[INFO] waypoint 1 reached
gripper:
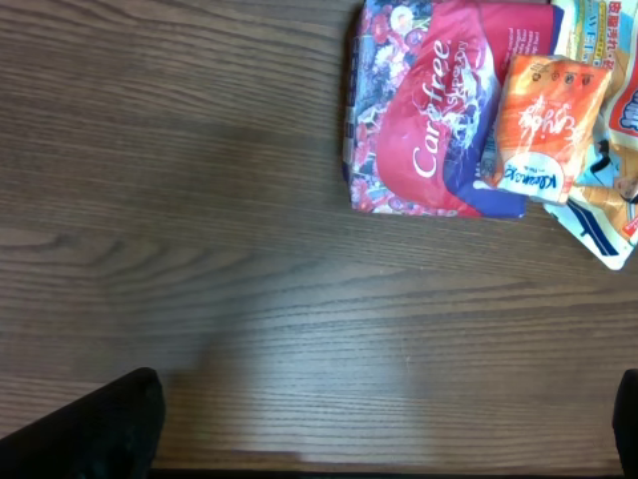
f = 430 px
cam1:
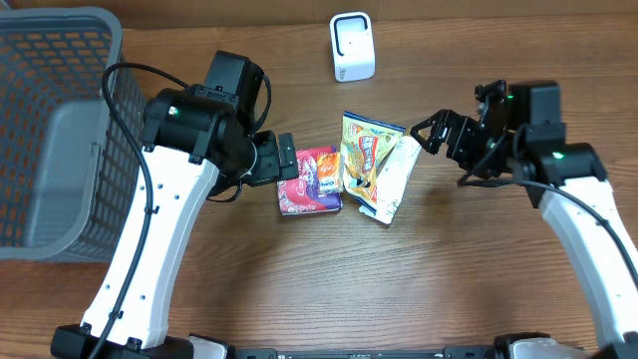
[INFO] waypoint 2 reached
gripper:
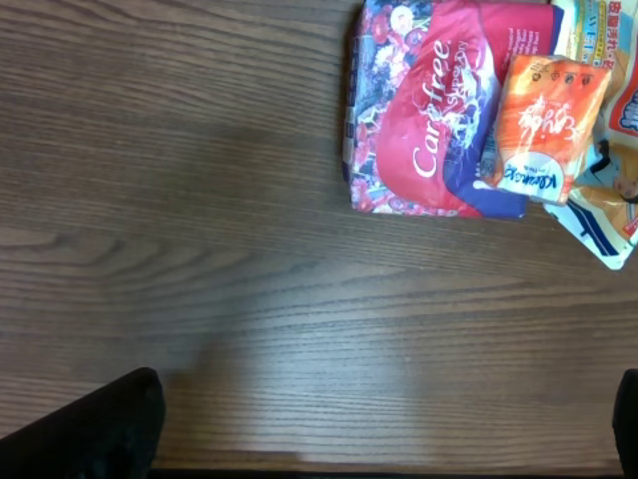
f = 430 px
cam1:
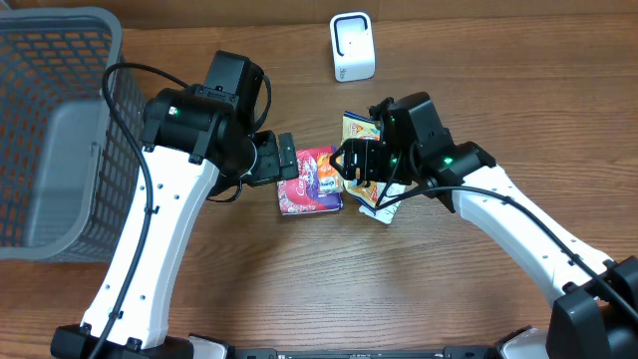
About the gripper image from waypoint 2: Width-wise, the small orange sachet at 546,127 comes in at 51mm.
